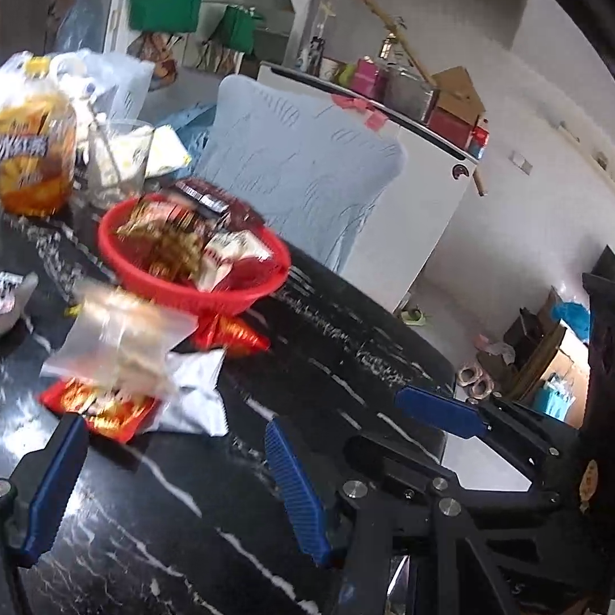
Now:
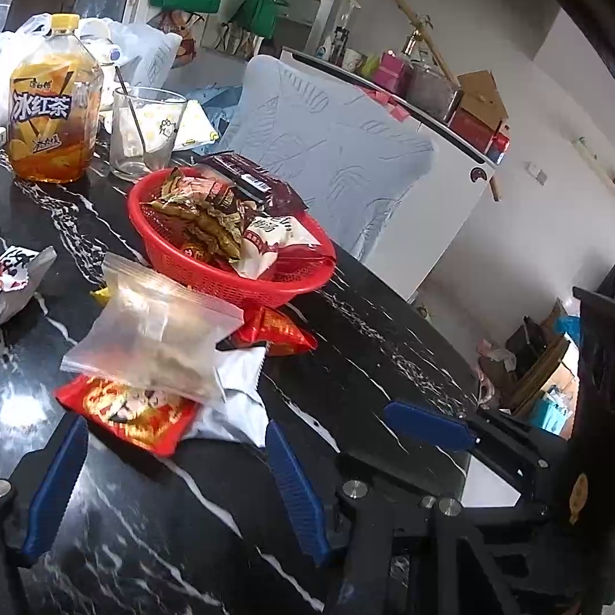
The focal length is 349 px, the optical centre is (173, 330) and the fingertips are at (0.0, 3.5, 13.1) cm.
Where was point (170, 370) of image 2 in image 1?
[132, 372]
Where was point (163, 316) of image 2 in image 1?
[121, 326]
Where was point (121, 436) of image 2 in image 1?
[91, 428]
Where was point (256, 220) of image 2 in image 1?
[214, 238]
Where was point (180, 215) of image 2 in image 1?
[144, 239]
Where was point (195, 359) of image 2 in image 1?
[153, 361]
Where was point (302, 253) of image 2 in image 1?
[255, 264]
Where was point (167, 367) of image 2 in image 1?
[129, 369]
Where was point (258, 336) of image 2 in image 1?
[214, 340]
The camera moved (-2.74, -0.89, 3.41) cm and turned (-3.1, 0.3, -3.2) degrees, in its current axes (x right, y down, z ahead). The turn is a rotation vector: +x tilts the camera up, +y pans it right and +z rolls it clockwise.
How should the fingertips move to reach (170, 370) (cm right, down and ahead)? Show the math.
Same point in image 1: (132, 372)
Lens distortion: small
Without the rotation = (132, 372) rotated by (3.1, -0.3, 3.2) degrees = (129, 351)
Parallax in x = 129 - 170 = -41 px
Pixels from centre = 129 - 173 = -44 px
Depth = (focal length * move right - pixels from centre * move ahead) / parallax = (349 * (-2.74) - (-44) * 3.41) / (-41) = (-956.26 - (-150.04)) / (-41) = -806.22 / (-41) = 19.7 cm
Right of the camera = (x - centre x) * depth / focal length = (170 - 173) * 19.7 / 349 = -0.2 cm
Down from the camera = (y - centre y) * depth / focal length = (370 - 330) * 19.7 / 349 = 2.3 cm
Offset = (right, down, depth) - fingertips = (-0.2, 2.3, 19.7) - (0.0, 3.5, 13.1) = (-0.2, -1.2, 6.6) cm
Would closing now pinch that exact spot? no
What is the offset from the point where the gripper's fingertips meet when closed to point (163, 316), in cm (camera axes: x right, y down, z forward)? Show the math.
Same point in image 1: (121, 326)
Lens distortion: small
Without the rotation = (121, 326) rotated by (3.1, -0.3, 3.2) degrees = (120, 304)
Parallax in x = 120 - 163 = -43 px
Pixels from centre = 120 - 173 = -53 px
Depth = (focal length * move right - pixels from centre * move ahead) / parallax = (349 * (-2.74) - (-53) * 3.41) / (-43) = (-956.26 - (-180.73)) / (-43) = -775.53 / (-43) = 18.0 cm
Right of the camera = (x - centre x) * depth / focal length = (163 - 173) * 18.0 / 349 = -0.5 cm
Down from the camera = (y - centre y) * depth / focal length = (316 - 330) * 18.0 / 349 = -0.7 cm
Offset = (right, down, depth) - fingertips = (-0.5, -0.7, 18.0) - (0.0, 3.5, 13.1) = (-0.5, -4.2, 4.9) cm
Would closing now pinch that exact spot? no
